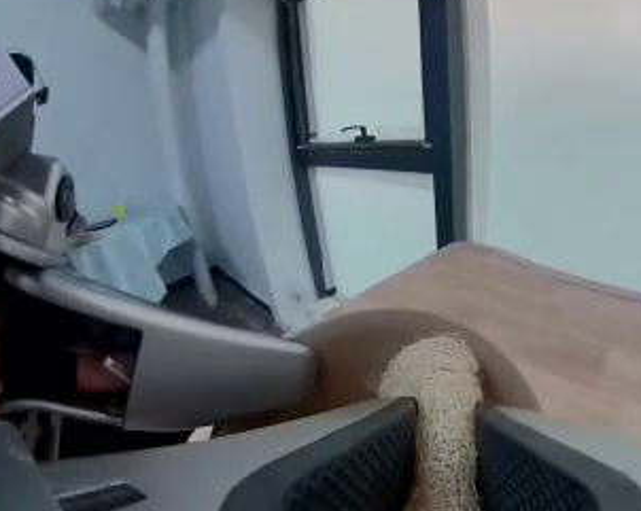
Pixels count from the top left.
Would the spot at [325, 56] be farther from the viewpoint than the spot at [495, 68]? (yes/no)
yes
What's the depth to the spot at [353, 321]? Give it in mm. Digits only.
135
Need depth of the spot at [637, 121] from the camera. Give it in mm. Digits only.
438
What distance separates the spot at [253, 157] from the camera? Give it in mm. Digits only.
1477
